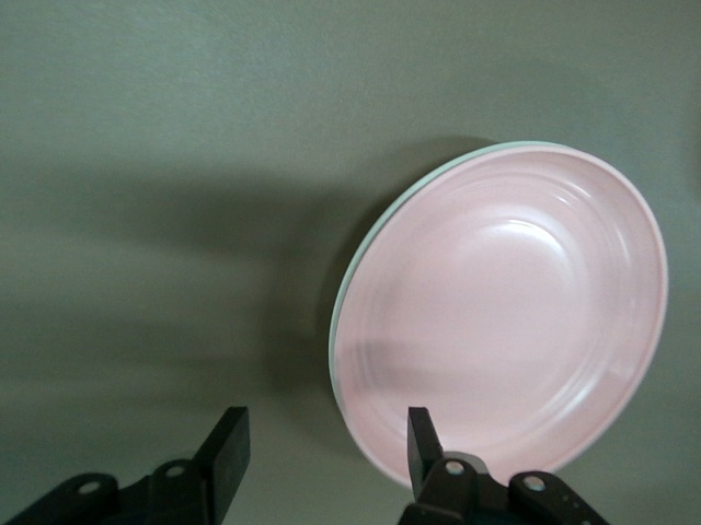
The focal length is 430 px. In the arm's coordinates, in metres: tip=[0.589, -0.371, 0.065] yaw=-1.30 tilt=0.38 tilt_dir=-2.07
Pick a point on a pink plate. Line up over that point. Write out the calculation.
Pink plate: pixel (502, 300)
Going straight down, the gripper lands at: (298, 342)
Offset right in the picture ~ 0.115 m
Offset up in the picture ~ 0.014 m
Picture right, in the arm's axes = (cos(yaw), sin(yaw)) = (cos(-1.30), sin(-1.30)) = (0.267, -0.964)
Picture up, in the arm's axes = (-sin(yaw), cos(yaw)) = (0.964, 0.267)
Move = offset right * picture right + offset up * picture up = 0.115 * (0.267, -0.964) + 0.014 * (0.964, 0.267) = (0.044, -0.107) m
New position = tip + move = (0.589, -0.371) + (0.044, -0.107) = (0.633, -0.478) m
Length of the move = sqrt(0.044**2 + (-0.107)**2) = 0.116 m
Lined up to begin with (within 0.02 m)? 0.116 >= 0.02, so no
